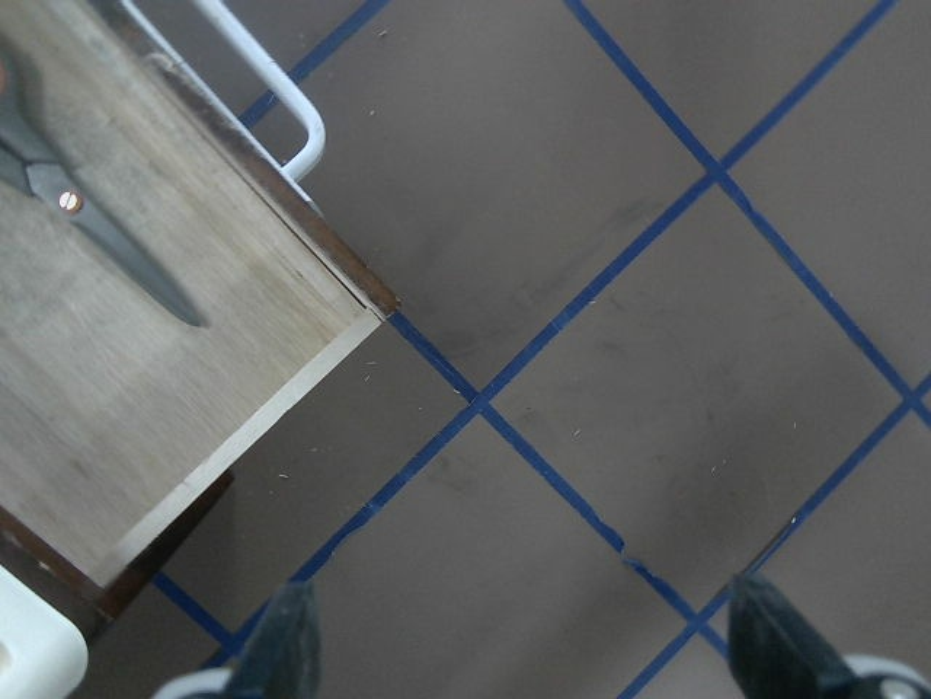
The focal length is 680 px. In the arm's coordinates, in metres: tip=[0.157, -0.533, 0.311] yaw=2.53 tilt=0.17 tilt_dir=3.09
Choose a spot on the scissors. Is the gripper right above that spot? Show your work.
Scissors: at (31, 166)
Going straight down, the gripper lands at: (426, 428)
Offset right in the picture: about -0.190 m
Offset up in the picture: about 0.145 m
Picture right, in the arm's axes = (cos(yaw), sin(yaw)) = (cos(2.53), sin(2.53)) = (-0.819, 0.574)
Picture up, in the arm's axes = (-sin(yaw), cos(yaw)) = (-0.574, -0.819)
Move = offset right * picture right + offset up * picture up = -0.190 * (-0.819, 0.574) + 0.145 * (-0.574, -0.819) = (0.072, -0.228) m
Target = tip + move = (0.157, -0.533) + (0.072, -0.228) = (0.229, -0.761) m
Distance to move = sqrt(0.072^2 + (-0.228)^2) = 0.239 m
Lined up (within 0.02 m)? 0.239 >= 0.02, so no
